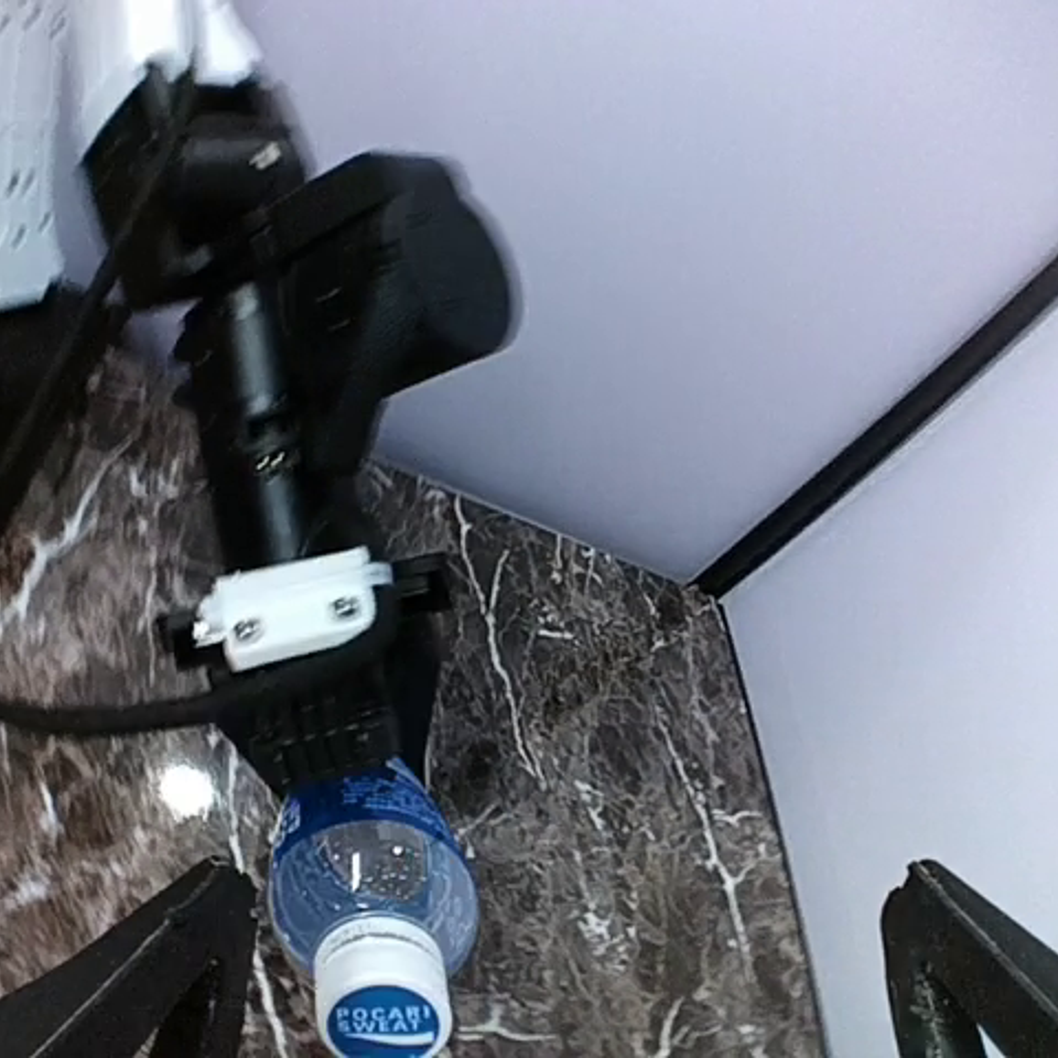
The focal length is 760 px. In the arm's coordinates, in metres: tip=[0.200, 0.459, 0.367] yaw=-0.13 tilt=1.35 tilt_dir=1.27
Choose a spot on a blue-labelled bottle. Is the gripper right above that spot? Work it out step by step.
Blue-labelled bottle: pixel (373, 898)
Spot straight below the gripper: (355, 996)
Error right in the picture ~ 0.005 m
Error up in the picture ~ 0.028 m
Picture right, in the arm's axes = (cos(yaw), sin(yaw)) = (cos(-0.13), sin(-0.13)) = (0.992, -0.130)
Picture up, in the arm's axes = (-sin(yaw), cos(yaw)) = (0.130, 0.992)
Move = error right * picture right + error up * picture up = 0.005 * (0.992, -0.130) + 0.028 * (0.130, 0.992) = (0.009, 0.027) m
New position = tip + move = (0.200, 0.459) + (0.009, 0.027) = (0.209, 0.486) m
Distance to move = sqrt(0.009**2 + 0.027**2) = 0.028 m
Lined up (within 0.02 m)? 0.028 >= 0.02, so no
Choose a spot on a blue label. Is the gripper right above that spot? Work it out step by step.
Blue label: pixel (378, 1023)
Spot straight below the gripper: (355, 996)
Error right in the picture ~ 0.007 m
Error up in the picture ~ -0.005 m
Picture right, in the arm's axes = (cos(yaw), sin(yaw)) = (cos(-0.13), sin(-0.13)) = (0.992, -0.130)
Picture up, in the arm's axes = (-sin(yaw), cos(yaw)) = (0.130, 0.992)
Move = error right * picture right + error up * picture up = 0.007 * (0.992, -0.130) + (-0.005) * (0.130, 0.992) = (0.006, -0.006) m
New position = tip + move = (0.200, 0.459) + (0.006, -0.006) = (0.206, 0.453) m
Distance to move = sqrt(0.006**2 + (-0.006)**2) = 0.008 m
Lined up (within 0.02 m)? 0.008 < 0.02, so yes
